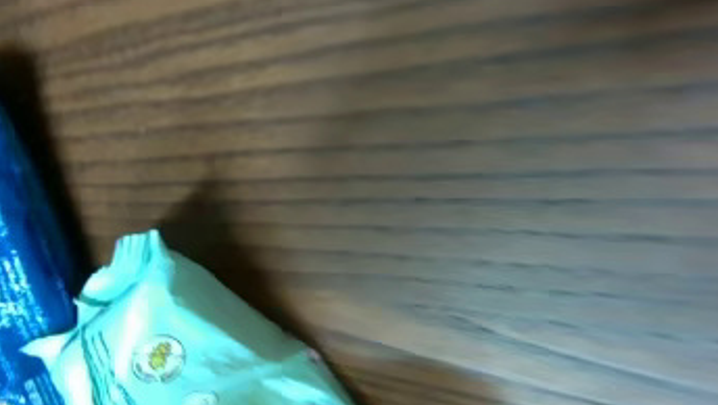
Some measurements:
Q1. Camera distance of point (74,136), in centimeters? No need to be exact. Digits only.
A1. 19

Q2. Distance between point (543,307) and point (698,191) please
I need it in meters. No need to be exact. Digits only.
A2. 0.04

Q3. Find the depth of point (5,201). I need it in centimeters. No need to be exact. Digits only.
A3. 17

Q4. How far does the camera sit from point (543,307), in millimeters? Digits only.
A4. 157

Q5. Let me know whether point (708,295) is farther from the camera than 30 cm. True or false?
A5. false

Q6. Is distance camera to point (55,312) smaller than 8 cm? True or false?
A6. false

